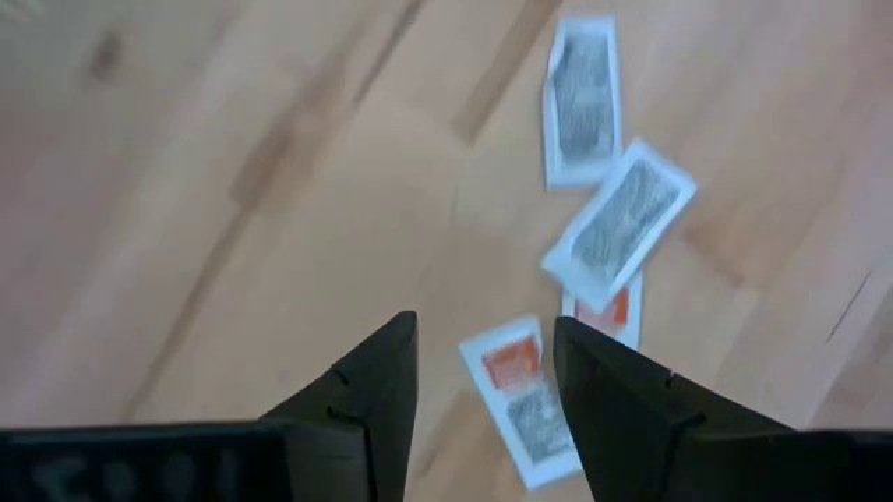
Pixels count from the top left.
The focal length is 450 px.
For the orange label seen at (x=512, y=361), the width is 0.8 inches.
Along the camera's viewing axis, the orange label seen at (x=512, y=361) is 6.8 inches out.
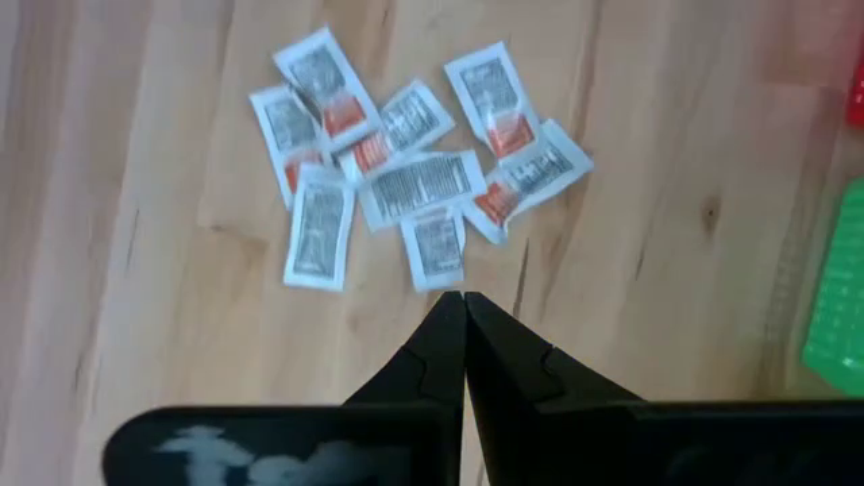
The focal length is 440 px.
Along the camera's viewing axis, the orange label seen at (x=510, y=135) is 8.6 inches out.
